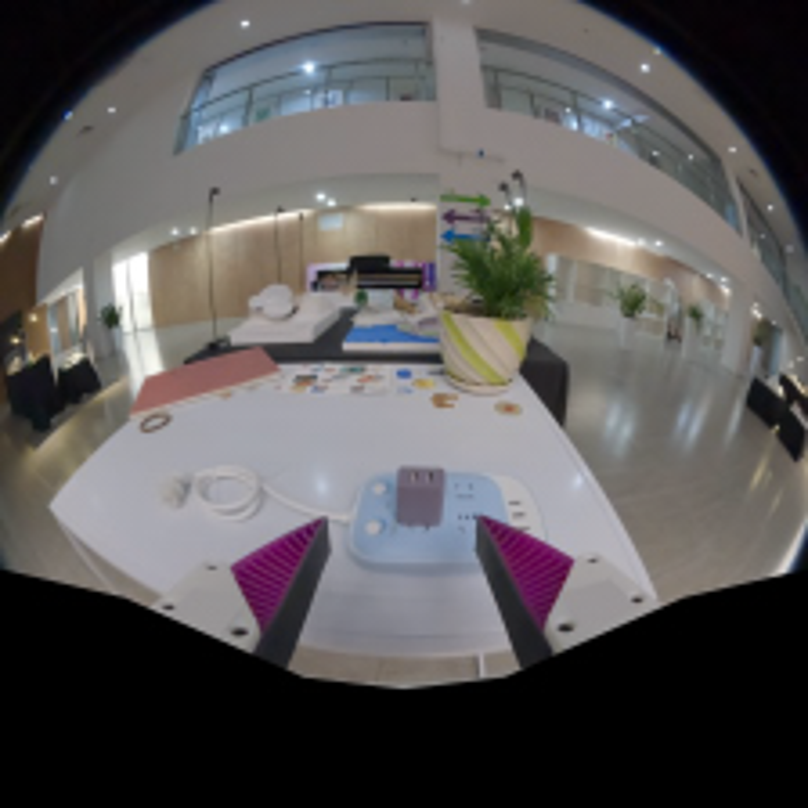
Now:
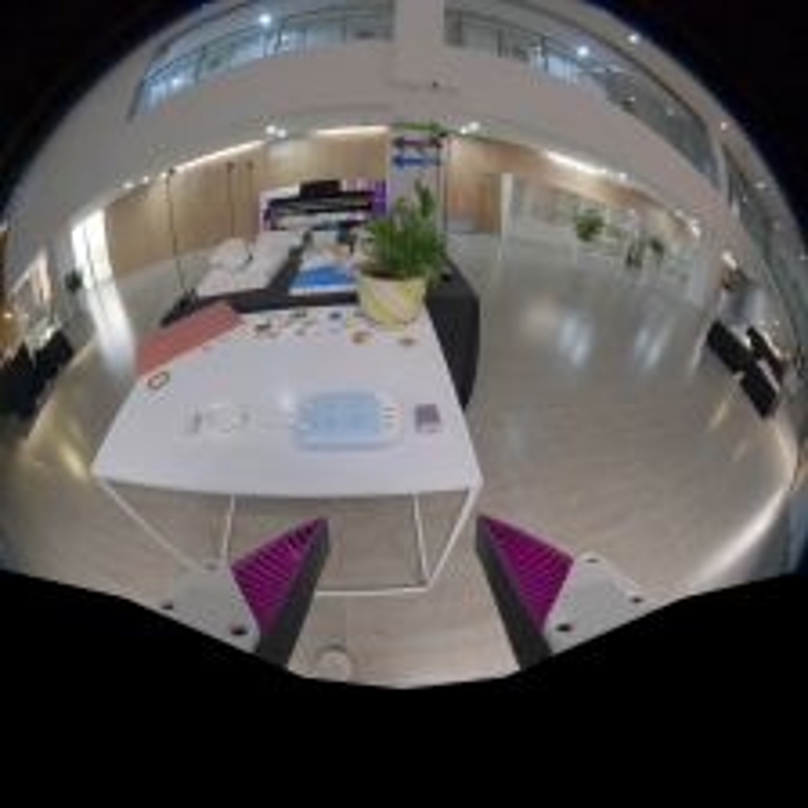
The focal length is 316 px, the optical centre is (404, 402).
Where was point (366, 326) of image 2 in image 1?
[448, 387]
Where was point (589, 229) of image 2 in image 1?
[634, 303]
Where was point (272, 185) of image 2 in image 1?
[320, 258]
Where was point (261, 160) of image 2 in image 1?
[310, 231]
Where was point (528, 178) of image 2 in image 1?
[571, 257]
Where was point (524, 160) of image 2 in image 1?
[567, 239]
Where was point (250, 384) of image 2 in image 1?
[279, 447]
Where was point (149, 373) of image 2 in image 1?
[149, 410]
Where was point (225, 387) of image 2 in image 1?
[240, 447]
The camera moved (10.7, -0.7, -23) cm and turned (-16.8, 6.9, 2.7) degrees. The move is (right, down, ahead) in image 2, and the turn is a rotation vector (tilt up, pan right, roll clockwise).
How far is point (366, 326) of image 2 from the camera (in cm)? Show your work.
Same point in image 1: (448, 387)
Lens distortion: small
Without the rotation = (448, 387) rotated by (16.8, -6.9, -2.7) degrees = (408, 289)
Disparity in x = 408 - 366 = 42 px
Pixels from centre = 408 - 404 = 4 px
Depth = (focal length * move right - pixels from centre * move ahead) / disparity = (316 * 10.7 - 4 * (-23)) / 42 = (3381.2 - (-92)) / 42 = 3473.2 / 42 = 82.7 cm
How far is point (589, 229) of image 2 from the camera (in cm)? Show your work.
Same point in image 1: (634, 303)
Lens distortion: too large to triangulate
Depth by eye ≈ 370.7 cm
